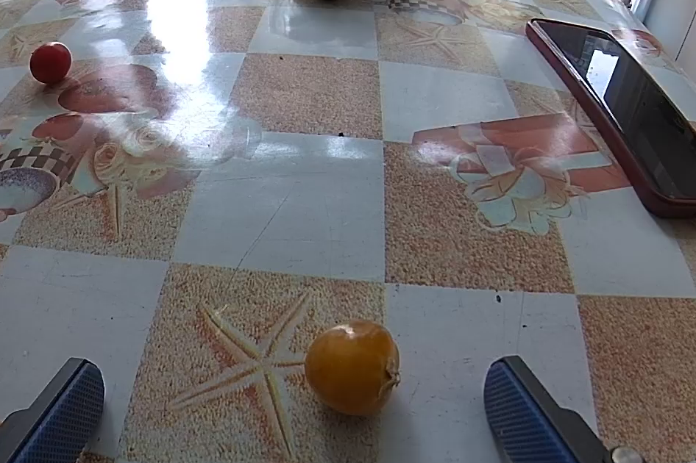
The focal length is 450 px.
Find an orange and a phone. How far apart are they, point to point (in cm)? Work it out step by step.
Orange: pixel (349, 364), depth ≈ 9.8 cm
Phone: pixel (677, 179), depth ≈ 14.9 cm
Difference in the image plane ≈ 17.1 cm
Depth difference = 14.9 - 9.8 = 5.1 cm
Distance = √(difference in the image plane² + depth difference²) = √(17.1² + 5.1²) = 17.8 cm
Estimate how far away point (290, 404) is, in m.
0.111
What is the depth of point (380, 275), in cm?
13.5
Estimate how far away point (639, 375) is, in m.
0.108
